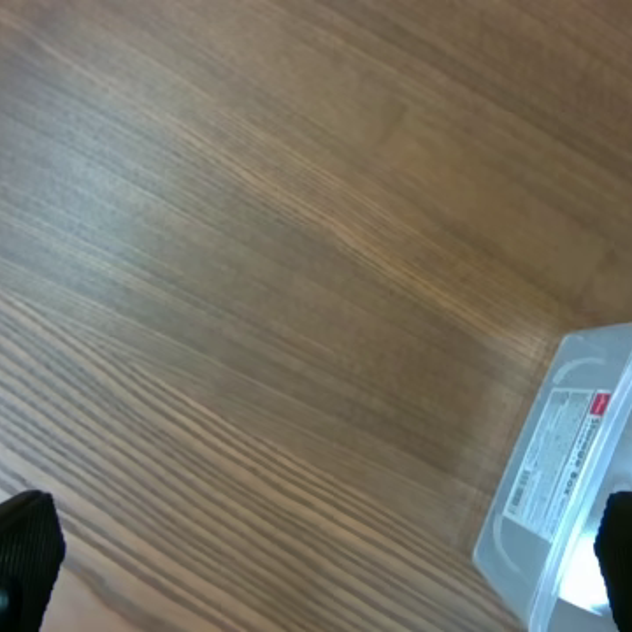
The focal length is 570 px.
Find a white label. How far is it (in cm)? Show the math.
Pixel: (569, 420)
Edges: (526, 527), (581, 391)
Span in pixels = √((581 - 526)² + (527 - 391)²) = 147 px
Actual span ≈ 7.8 cm
Depth = focal length · actual span / span in pixels = 570 · 7.8 / 147 = 30.2 cm
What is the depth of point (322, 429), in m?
0.338
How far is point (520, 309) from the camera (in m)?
0.362
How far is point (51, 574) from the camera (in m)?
0.095
